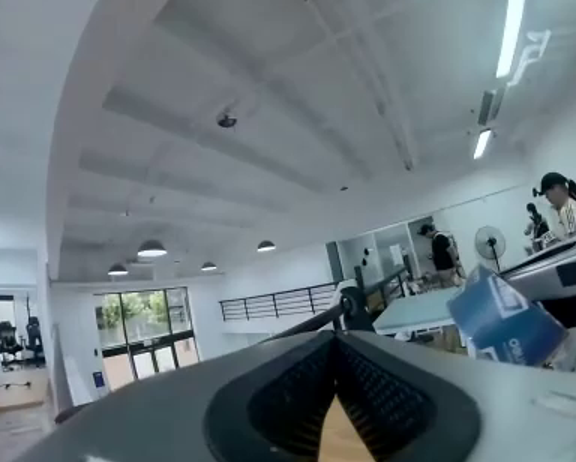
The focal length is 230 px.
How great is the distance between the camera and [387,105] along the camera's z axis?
2.900 meters

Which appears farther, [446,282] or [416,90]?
[446,282]

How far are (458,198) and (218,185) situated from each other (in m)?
5.853

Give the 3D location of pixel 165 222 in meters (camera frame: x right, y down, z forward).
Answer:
(-3.396, -0.215, 6.179)

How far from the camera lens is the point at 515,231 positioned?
3.658m

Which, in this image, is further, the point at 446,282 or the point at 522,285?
the point at 446,282

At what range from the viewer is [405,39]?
1865 mm

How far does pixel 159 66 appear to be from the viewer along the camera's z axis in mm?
2214

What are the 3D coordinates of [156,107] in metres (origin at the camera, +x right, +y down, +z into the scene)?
(-1.866, -1.654, 2.804)

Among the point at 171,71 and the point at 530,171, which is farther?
the point at 530,171

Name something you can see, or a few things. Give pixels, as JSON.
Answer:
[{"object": "tape", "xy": [507, 320]}]

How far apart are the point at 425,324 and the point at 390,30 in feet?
9.619

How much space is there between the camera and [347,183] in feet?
20.254

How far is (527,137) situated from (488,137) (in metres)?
2.052

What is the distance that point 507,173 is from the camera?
12.519ft

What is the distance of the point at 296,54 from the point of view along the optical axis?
2.271m

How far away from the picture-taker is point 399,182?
5.521m

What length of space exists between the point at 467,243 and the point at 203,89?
6031mm
